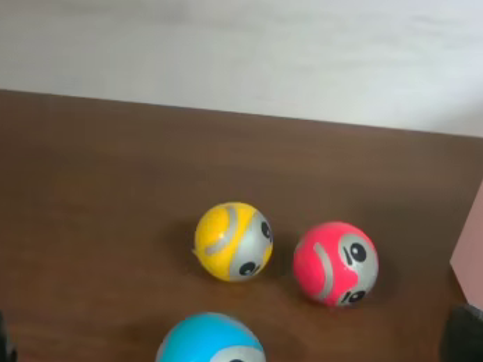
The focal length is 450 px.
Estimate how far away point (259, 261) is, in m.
0.330
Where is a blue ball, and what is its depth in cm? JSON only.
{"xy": [209, 358], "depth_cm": 22.1}
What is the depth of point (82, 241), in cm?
38.4
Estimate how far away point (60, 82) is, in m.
0.668
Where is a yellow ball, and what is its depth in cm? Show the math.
Pixel: (234, 233)
Endpoints: (233, 202), (233, 280)
Size in the image = 280 - 202 = 78 px
Physical size ≈ 5.7 cm
Depth = focal length · physical size / size in the image = 450 · 5.7 / 78 = 32.9 cm
